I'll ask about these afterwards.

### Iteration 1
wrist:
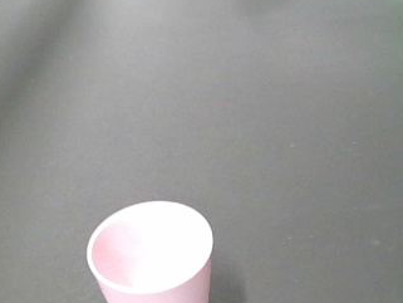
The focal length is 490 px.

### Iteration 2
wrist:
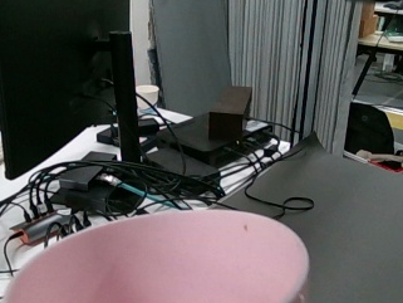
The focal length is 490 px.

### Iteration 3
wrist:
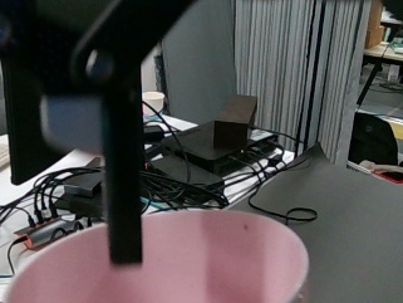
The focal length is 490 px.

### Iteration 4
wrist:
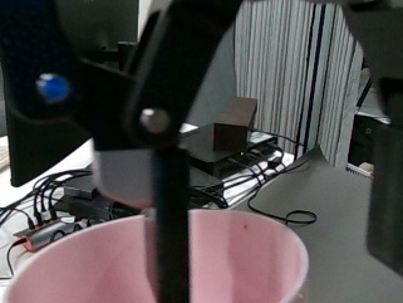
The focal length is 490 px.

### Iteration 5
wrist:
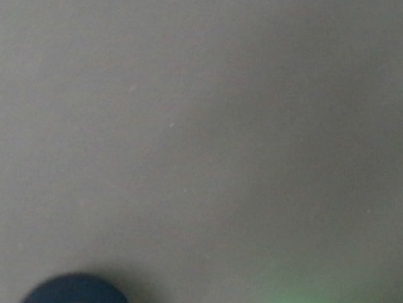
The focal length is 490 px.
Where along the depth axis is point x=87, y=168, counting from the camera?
59 cm
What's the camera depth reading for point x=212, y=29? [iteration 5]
58 cm
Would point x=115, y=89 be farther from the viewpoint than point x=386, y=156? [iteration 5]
No
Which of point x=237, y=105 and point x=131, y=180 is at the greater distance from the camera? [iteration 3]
Point x=237, y=105
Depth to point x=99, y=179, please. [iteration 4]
12 cm
